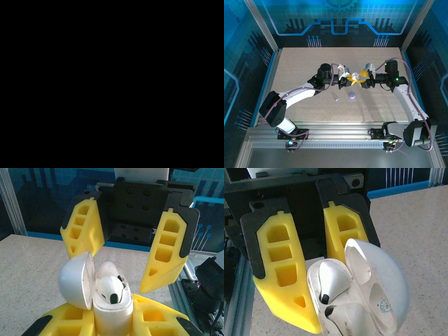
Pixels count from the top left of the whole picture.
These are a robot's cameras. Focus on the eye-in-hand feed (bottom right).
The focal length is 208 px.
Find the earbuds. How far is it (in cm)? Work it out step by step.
Pixel: (331, 276)
Endpoints: (319, 282), (350, 280)
Apparent size = sqrt((350 - 319)^2 + (282 - 280)^2) = 31 px
True size: about 1.4 cm
Distance from the camera = focal length * true size / apparent size = 208 * 1.4 / 31 = 9.4 cm
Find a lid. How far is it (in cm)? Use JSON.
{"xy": [384, 284], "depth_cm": 8.2}
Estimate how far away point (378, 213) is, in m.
0.685
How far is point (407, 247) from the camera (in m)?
0.551
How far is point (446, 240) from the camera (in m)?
0.560
